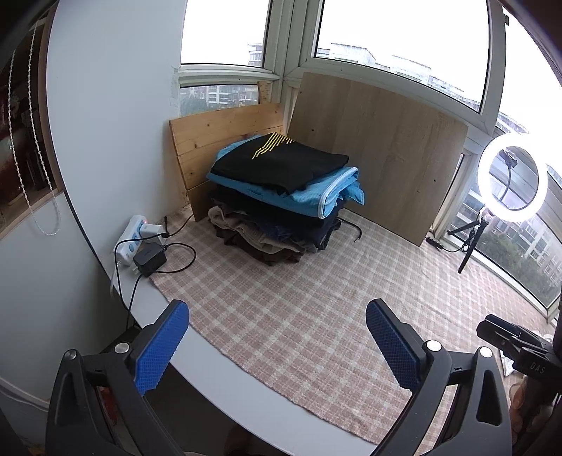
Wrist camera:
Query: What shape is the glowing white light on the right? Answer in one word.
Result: Ring
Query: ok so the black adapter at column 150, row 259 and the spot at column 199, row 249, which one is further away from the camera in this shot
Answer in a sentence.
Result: The farther one is the spot at column 199, row 249.
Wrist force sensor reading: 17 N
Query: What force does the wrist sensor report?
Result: The wrist sensor reports a force of 17 N.
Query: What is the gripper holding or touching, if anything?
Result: Nothing
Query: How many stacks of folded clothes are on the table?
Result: One stack
